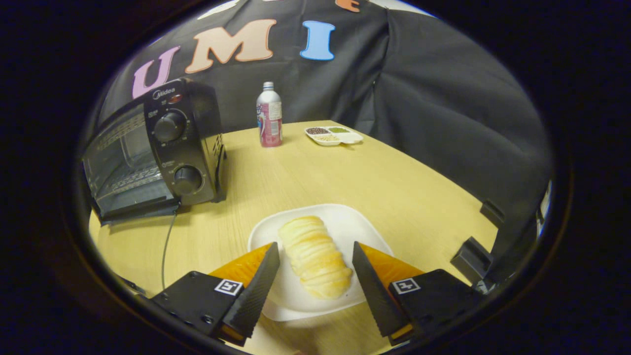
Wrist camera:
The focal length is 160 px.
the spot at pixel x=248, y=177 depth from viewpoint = 0.28 metres
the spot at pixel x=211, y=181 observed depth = 0.18 metres
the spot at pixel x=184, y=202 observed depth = 0.17 metres
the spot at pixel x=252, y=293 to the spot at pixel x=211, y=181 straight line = 0.18 metres
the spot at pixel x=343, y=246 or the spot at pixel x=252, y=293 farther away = The spot at pixel x=343, y=246
